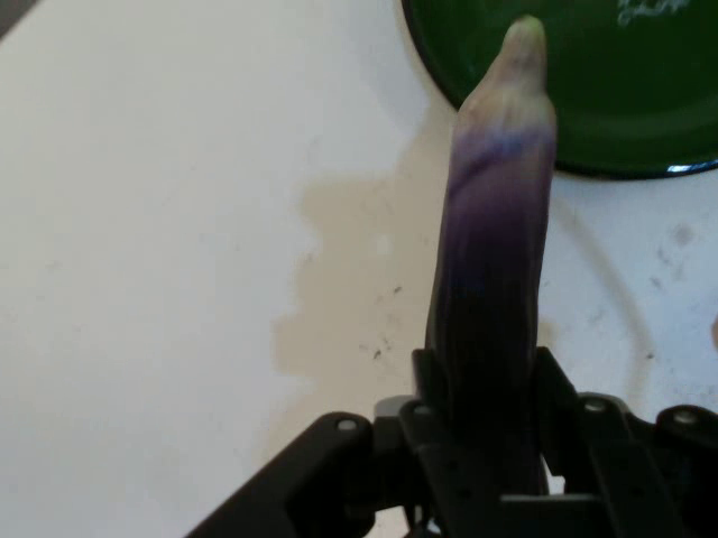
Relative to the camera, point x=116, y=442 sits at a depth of 40 centimetres.
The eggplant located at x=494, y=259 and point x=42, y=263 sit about 34 centimetres from each other.
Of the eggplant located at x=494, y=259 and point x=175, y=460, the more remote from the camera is point x=175, y=460.
